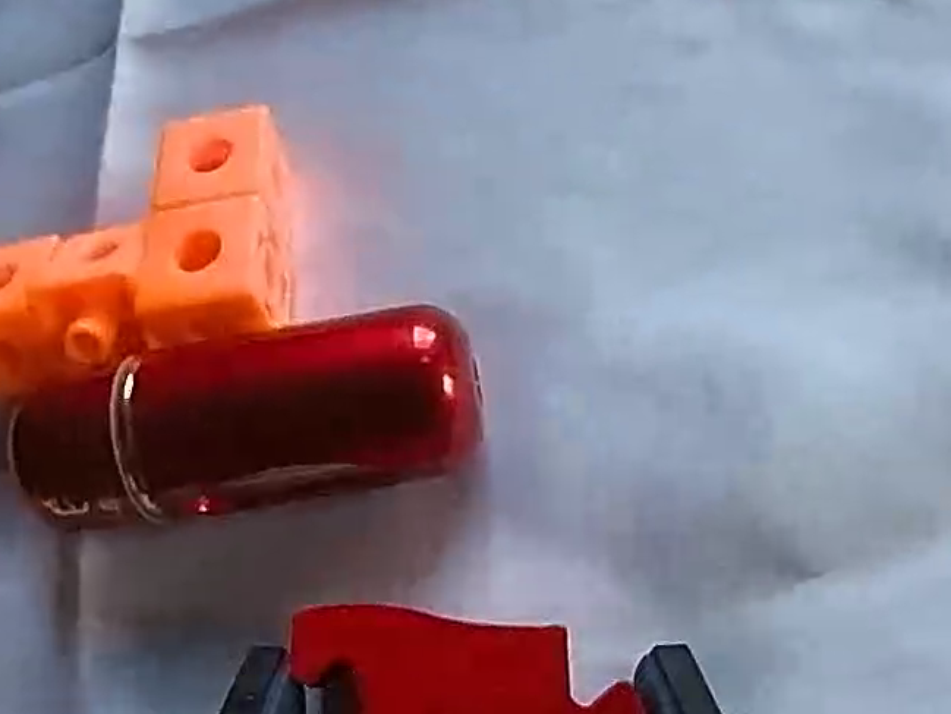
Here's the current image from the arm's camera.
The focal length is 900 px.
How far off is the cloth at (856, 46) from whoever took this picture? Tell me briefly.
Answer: The depth of the cloth at (856, 46) is 150 millimetres.
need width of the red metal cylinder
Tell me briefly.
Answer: In reality, the red metal cylinder is 24 millimetres wide.
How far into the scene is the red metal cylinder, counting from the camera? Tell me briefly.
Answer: Seen from the camera, the red metal cylinder lies at a depth of 122 millimetres.
